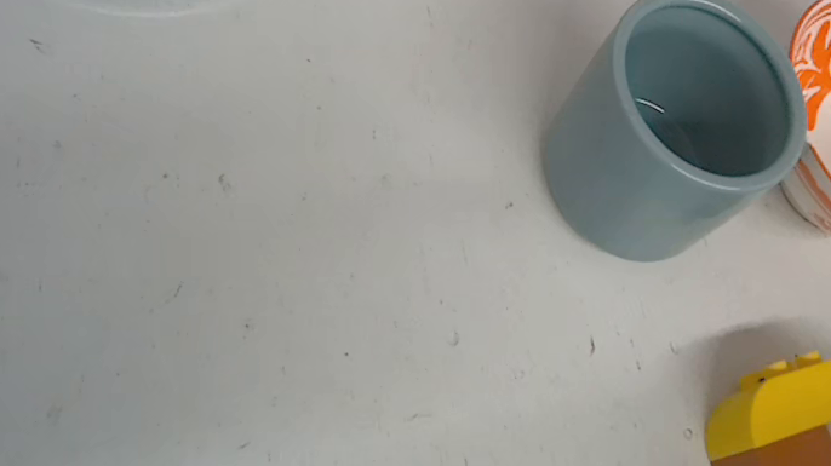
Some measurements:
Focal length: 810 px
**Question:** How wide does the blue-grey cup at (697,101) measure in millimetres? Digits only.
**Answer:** 68

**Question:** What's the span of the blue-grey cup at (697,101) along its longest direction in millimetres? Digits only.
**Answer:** 98

